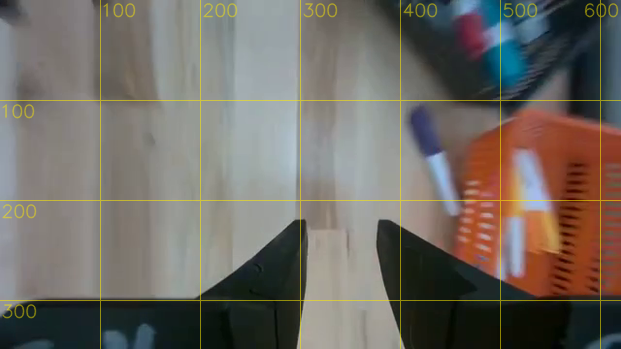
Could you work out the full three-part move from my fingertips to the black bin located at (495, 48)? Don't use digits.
Ten centimetres to the right; six centimetres up; twelve centimetres forward
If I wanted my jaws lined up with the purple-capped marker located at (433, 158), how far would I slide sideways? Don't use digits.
Eight centimetres to the right
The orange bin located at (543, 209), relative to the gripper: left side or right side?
Right
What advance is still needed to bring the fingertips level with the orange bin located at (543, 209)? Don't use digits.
Twelve centimetres
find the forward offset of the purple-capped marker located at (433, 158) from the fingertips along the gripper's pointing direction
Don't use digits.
Twelve centimetres
